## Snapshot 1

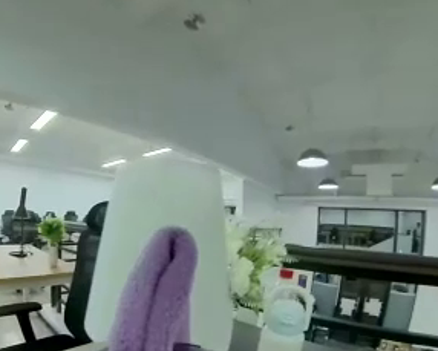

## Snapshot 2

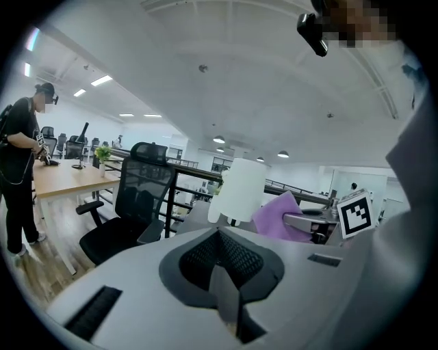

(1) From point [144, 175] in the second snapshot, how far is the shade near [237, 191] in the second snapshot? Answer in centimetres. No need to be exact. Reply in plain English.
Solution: The distance of point [144, 175] in the second snapshot from the shade near [237, 191] in the second snapshot is about 81 centimeters.
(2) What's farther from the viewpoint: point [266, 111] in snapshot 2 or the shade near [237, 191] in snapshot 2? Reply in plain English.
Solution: Measured from the camera, the farther of point [266, 111] in snapshot 2 and the shade near [237, 191] in snapshot 2 is point [266, 111] in snapshot 2.
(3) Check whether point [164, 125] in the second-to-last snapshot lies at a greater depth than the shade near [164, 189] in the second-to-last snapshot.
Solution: yes
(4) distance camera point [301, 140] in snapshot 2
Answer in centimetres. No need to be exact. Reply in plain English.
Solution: Looking through the camera, point [301, 140] in snapshot 2 is about 374 centimeters away.
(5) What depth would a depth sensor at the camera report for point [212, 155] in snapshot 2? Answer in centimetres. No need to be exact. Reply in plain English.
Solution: Measured from the camera, point [212, 155] in snapshot 2 is 787 centimeters away.
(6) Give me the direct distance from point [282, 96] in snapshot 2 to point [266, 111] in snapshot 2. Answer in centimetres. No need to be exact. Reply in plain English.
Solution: In the real scene, point [282, 96] in snapshot 2 and point [266, 111] in snapshot 2 are separated by 82 centimeters, point to point.
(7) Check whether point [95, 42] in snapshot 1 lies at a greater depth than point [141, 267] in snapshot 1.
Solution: yes
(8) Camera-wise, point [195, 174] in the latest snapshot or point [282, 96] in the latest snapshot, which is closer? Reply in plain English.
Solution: Of point [195, 174] in the latest snapshot and point [282, 96] in the latest snapshot, the one in front from the camera's view is point [195, 174] in the latest snapshot.
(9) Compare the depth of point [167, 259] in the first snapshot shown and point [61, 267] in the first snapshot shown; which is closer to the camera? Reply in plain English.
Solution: Checking point [167, 259] in the first snapshot shown against point [61, 267] in the first snapshot shown, the one with less depth is point [167, 259] in the first snapshot shown.
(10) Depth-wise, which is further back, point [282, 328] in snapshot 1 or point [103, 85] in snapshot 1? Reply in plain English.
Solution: Ranking point [282, 328] in snapshot 1 and point [103, 85] in snapshot 1 by depth, the farther comes out as point [103, 85] in snapshot 1.
